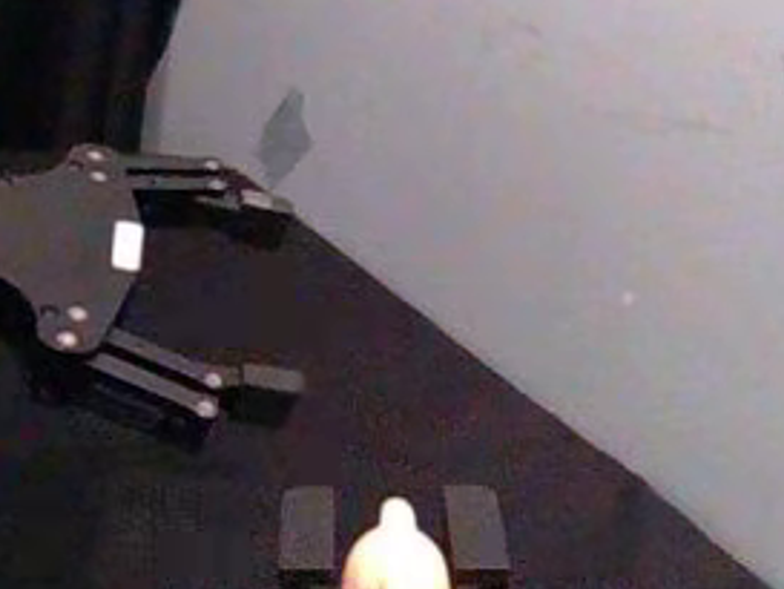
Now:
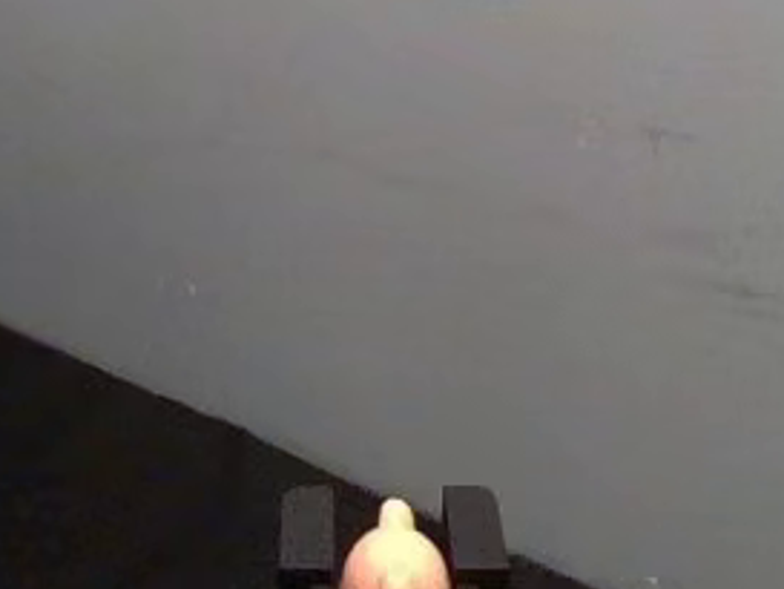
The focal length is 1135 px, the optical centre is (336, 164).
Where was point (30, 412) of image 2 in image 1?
[401, 378]
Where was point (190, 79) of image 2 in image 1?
[707, 49]
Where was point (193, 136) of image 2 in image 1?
[688, 117]
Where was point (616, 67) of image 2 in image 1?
out of view
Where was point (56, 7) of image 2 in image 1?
out of view
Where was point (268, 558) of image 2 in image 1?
out of view
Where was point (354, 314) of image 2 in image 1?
out of view
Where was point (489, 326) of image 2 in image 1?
out of view
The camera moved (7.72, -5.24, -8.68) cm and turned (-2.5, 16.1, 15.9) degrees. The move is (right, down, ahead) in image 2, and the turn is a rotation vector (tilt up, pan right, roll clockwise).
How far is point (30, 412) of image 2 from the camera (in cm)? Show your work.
Same point in image 1: (401, 378)
Lens distortion: small
Without the rotation = (401, 378) rotated by (2.5, -16.1, -15.9) degrees = (133, 349)
Shift in x = 133 − 30 = 103 px
Pixels from centre = 133 − 336 = -203 px
Depth = (focal length × move right − pixels from centre × move ahead) / shift = (1135 × 7.72 − (-203) × (-8.68)) / 103 = (8762.2 − 1762.04) / 103 = 7000.16 / 103 = 68.0 cm
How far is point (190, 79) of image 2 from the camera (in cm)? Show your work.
Same point in image 1: (707, 49)
Lens distortion: small
Without the rotation = (707, 49) rotated by (2.5, -16.1, -15.9) degrees = (331, -45)
Shift in x = 331 − 190 = 141 px
Pixels from centre = 331 − 336 = -5 px
Depth = (focal length × move right − pixels from centre × move ahead) / shift = (1135 × 7.72 − (-5) × (-8.68)) / 141 = (8762.2 − 43.4) / 141 = 8718.8 / 141 = 61.8 cm
